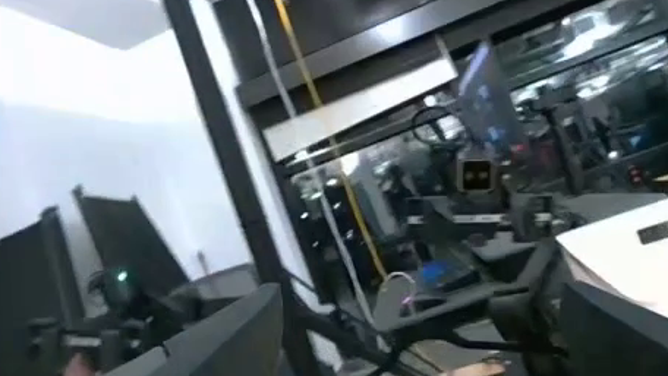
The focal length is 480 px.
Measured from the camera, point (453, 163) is 24.5 inches away.
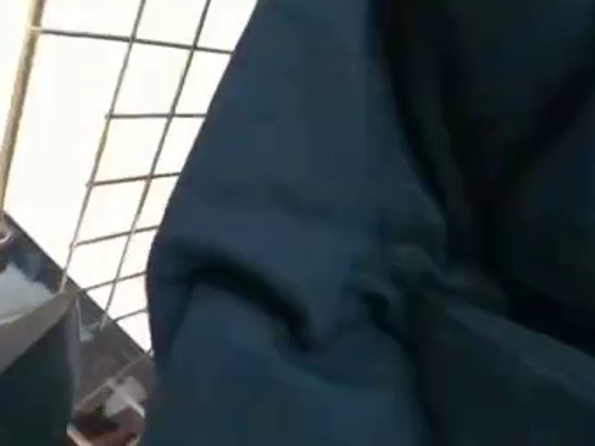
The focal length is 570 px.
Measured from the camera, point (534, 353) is 3.3 inches away.
